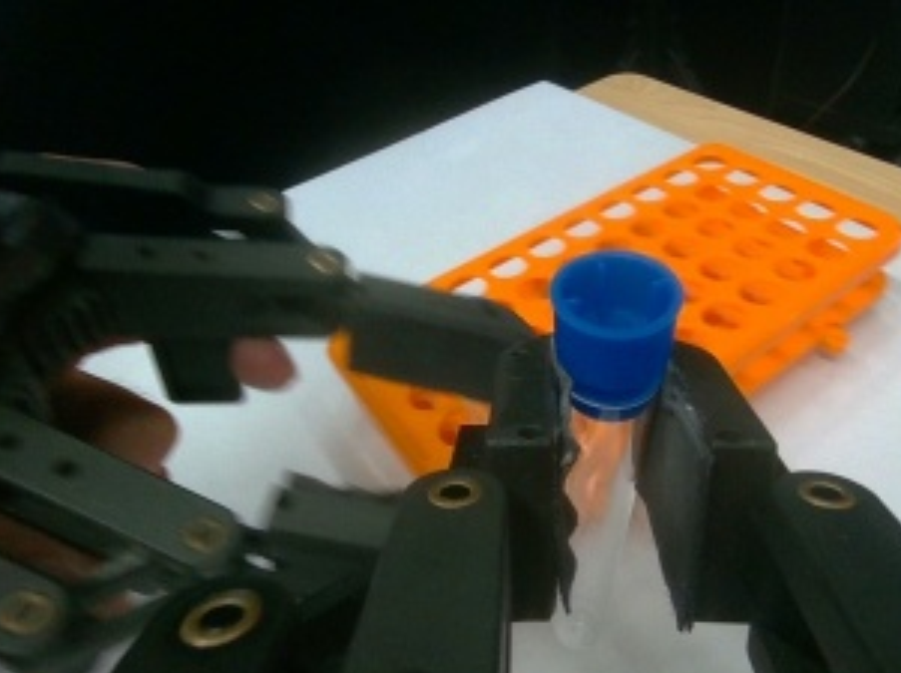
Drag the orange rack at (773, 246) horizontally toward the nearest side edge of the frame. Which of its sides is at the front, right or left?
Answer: right
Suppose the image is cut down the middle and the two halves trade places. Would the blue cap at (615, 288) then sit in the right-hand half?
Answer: no
